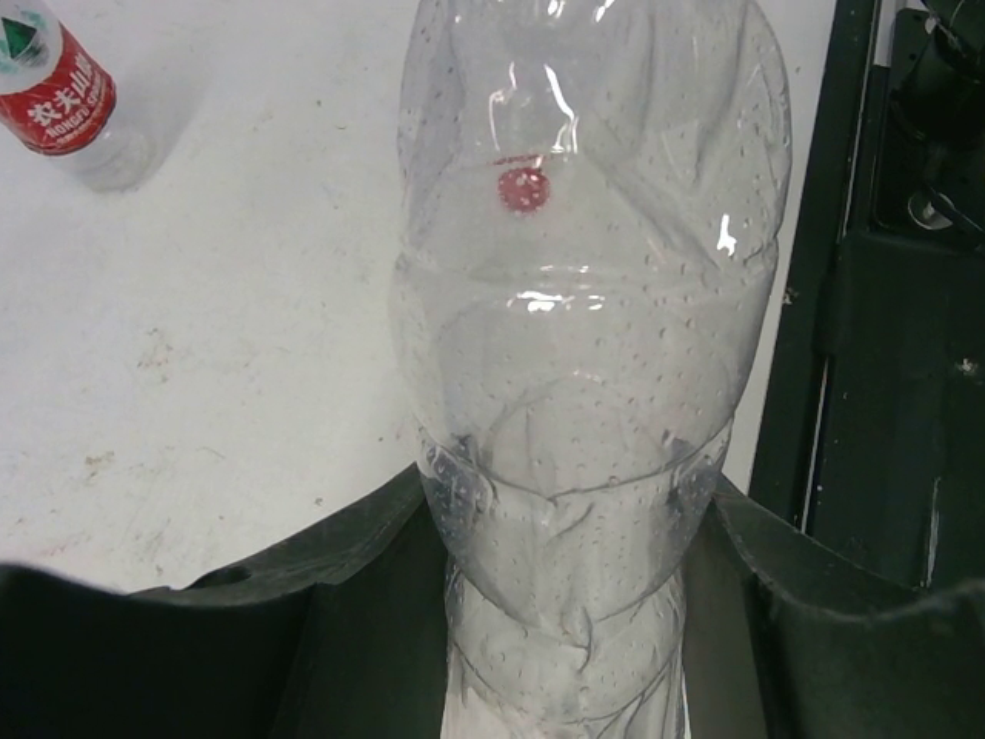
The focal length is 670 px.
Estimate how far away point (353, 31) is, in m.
0.49
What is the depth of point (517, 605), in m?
0.12
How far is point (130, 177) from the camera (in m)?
0.43
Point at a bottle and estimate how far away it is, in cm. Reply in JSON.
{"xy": [19, 62], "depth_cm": 34.0}
